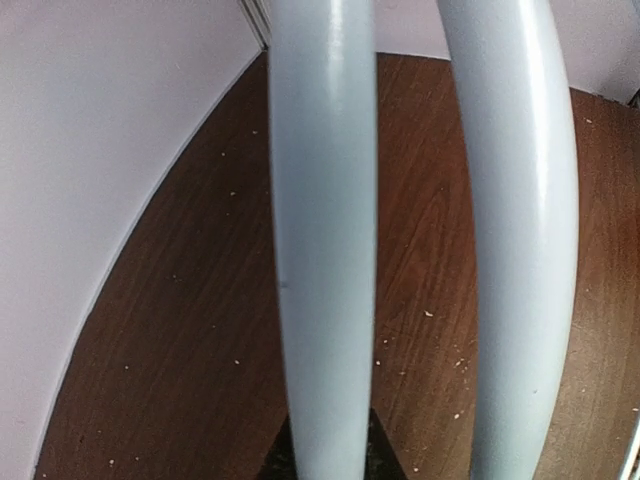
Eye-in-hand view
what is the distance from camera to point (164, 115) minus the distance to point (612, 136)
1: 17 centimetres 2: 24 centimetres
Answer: 1
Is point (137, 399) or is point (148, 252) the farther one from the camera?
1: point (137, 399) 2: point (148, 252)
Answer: 2
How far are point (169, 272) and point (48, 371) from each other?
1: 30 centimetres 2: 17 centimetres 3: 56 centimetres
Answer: 1
